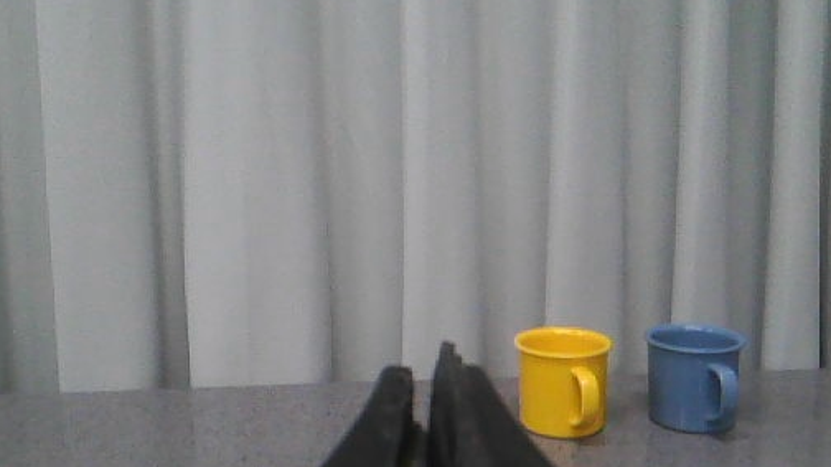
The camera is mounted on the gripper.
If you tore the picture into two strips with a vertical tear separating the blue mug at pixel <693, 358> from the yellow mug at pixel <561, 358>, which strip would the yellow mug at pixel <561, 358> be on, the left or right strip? Left.
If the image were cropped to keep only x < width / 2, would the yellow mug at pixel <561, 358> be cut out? Yes.
